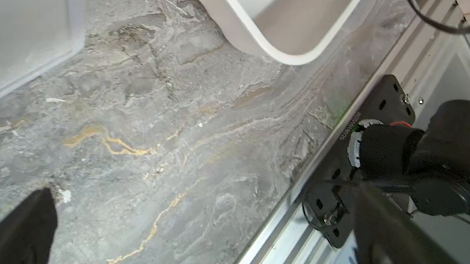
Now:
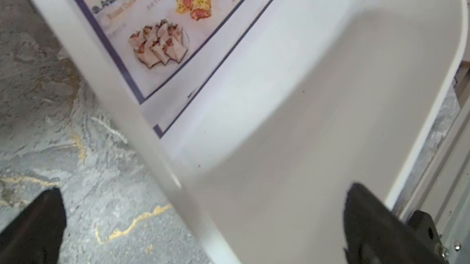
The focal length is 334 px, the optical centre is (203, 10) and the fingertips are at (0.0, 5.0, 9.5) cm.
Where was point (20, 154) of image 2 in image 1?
[135, 16]
